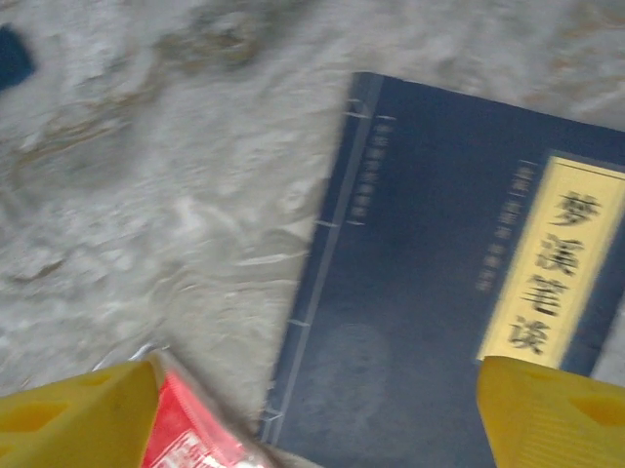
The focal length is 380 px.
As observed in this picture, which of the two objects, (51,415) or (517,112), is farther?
(517,112)

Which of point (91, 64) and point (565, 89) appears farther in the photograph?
point (91, 64)

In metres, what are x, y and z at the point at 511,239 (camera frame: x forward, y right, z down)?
(0.159, 0.083, 0.002)

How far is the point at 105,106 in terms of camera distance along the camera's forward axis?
0.613ft

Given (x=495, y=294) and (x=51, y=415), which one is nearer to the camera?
(x=51, y=415)

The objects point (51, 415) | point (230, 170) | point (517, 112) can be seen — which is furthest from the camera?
point (230, 170)

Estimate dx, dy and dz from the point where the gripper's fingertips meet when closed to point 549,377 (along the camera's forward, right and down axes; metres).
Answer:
(-0.016, 0.047, -0.006)

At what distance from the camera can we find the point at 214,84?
17.8cm

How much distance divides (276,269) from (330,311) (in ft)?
0.109

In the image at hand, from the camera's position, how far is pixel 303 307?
182 millimetres

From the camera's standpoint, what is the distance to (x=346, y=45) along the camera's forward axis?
16.8cm

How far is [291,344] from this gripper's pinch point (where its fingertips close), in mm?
94

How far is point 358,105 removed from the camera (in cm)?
16.5

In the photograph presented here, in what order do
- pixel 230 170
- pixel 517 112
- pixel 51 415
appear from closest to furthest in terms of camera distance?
pixel 51 415 → pixel 517 112 → pixel 230 170

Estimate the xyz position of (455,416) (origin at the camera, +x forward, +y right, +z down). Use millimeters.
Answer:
(173, 65, 84)

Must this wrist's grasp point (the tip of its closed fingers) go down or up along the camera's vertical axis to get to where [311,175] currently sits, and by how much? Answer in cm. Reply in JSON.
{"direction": "up", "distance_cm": 6.3}

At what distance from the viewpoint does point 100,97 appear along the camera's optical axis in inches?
7.34

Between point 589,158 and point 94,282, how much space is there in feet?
0.784

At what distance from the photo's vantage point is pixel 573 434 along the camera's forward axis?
2.40 inches

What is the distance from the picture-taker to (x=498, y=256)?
0.527 ft

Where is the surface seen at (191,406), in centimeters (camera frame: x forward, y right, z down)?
(19.4, -6.2, 8.8)

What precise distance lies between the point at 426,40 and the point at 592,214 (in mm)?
100

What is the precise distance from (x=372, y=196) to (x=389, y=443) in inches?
4.65

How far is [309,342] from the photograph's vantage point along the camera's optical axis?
0.183 meters

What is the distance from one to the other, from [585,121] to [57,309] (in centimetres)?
27.5

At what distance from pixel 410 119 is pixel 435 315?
8.6 centimetres

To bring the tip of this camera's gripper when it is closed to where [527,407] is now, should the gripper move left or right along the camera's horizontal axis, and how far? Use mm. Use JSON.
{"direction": "right", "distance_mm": 40}
